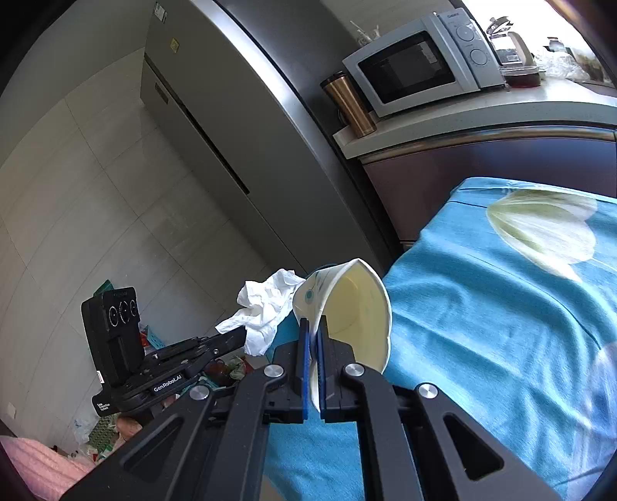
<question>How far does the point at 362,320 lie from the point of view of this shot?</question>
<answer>I'd estimate 151 mm.</answer>
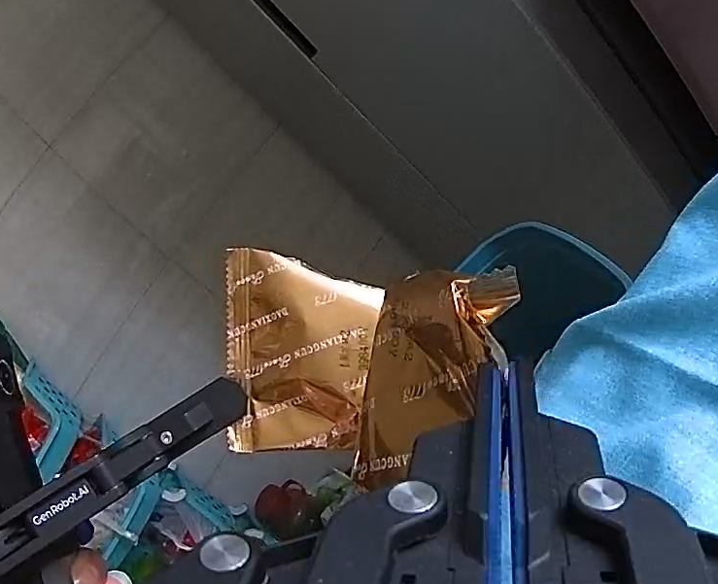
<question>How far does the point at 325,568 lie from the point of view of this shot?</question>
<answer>I'd estimate 69 mm.</answer>
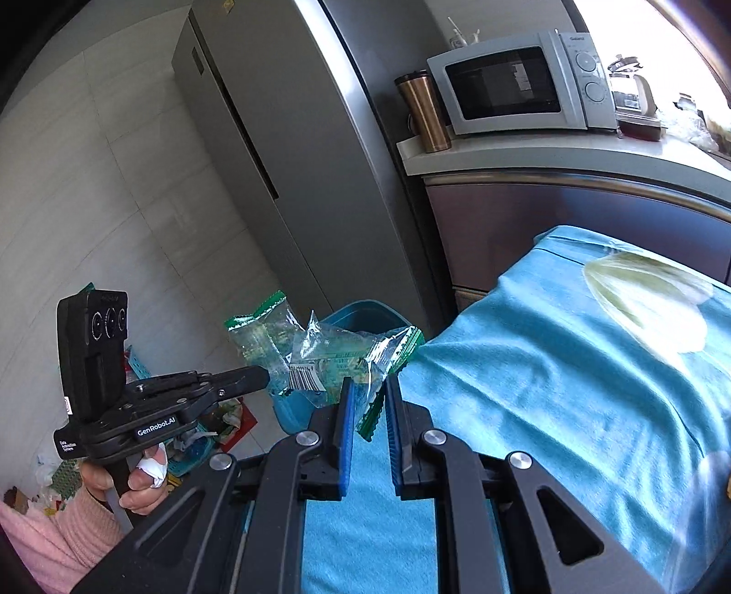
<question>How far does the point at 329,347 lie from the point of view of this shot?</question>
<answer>I'd estimate 145 mm.</answer>
